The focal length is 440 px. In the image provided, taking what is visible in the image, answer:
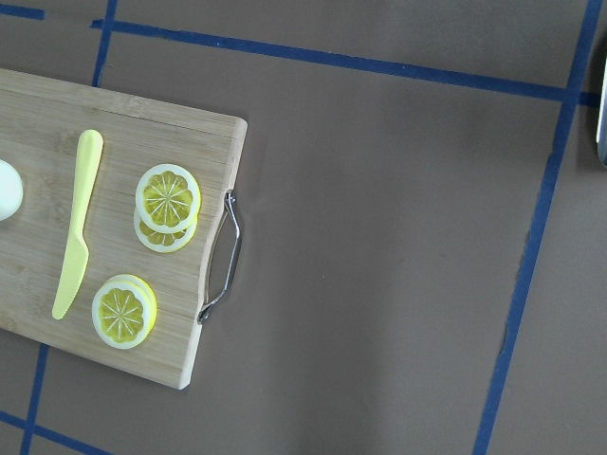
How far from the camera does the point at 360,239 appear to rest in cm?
36.2

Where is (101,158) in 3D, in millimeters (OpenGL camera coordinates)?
(-181, 60, -391)

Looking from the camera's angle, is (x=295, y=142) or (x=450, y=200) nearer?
(x=450, y=200)

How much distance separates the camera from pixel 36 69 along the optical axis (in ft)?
1.390

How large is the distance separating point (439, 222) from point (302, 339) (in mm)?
150

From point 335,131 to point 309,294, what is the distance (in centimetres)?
13.9

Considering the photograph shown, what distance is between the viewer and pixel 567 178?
33.0cm

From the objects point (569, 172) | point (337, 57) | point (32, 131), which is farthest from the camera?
point (32, 131)

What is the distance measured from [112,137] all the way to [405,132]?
0.255 meters

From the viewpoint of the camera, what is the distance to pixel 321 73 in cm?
36.7

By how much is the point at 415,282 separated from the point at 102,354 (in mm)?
283

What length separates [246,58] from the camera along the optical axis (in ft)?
1.248

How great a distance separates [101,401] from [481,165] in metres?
0.398

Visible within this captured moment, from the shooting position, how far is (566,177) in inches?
12.99

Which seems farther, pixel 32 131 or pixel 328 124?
pixel 32 131

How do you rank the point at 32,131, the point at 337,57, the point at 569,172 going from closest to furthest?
the point at 569,172
the point at 337,57
the point at 32,131

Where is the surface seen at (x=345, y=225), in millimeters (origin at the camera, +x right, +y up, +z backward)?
(34, 1, -364)

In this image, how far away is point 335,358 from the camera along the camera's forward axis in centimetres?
36.7

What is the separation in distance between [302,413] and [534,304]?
0.207m

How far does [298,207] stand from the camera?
1.220 ft

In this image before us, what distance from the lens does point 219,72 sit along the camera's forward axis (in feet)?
1.265

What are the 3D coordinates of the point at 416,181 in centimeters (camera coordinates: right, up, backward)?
(9.0, 3.6, -35.2)
